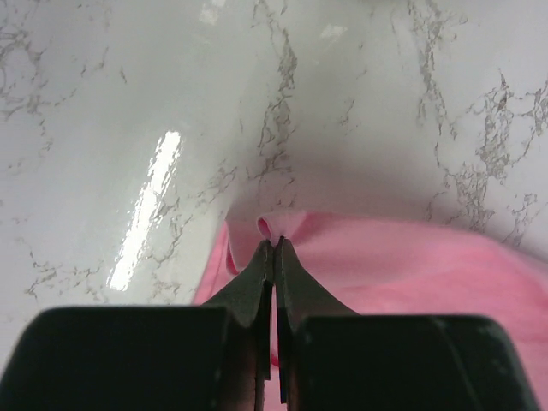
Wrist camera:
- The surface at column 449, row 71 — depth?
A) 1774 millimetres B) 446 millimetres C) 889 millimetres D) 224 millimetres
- D
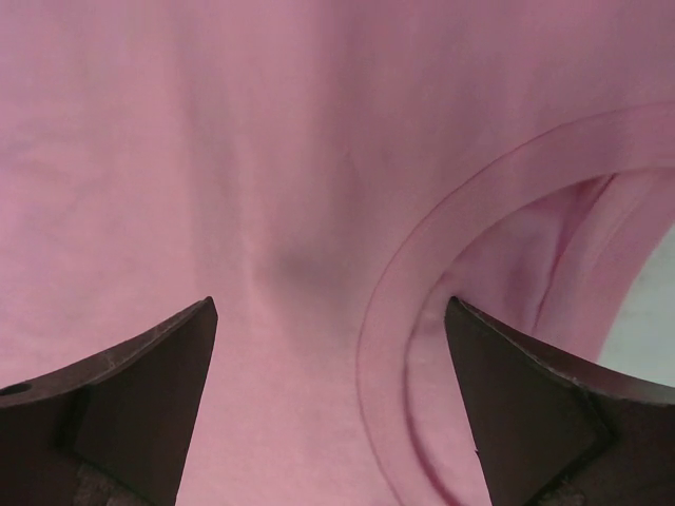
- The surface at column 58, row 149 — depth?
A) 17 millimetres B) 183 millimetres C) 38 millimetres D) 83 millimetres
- B
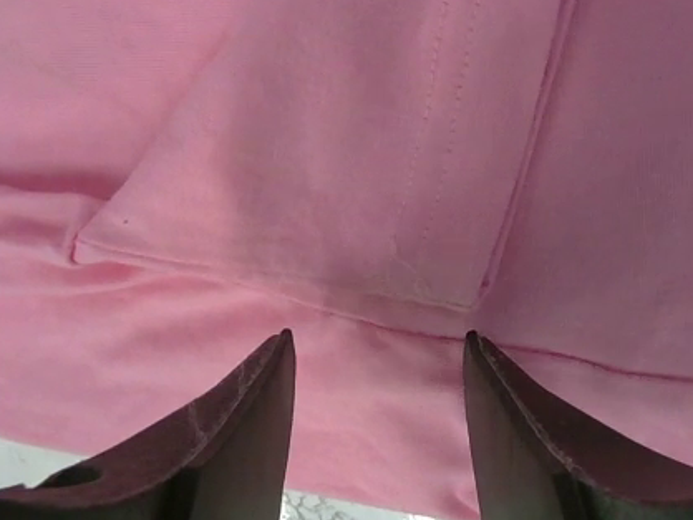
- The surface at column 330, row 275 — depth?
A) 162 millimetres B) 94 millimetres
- A
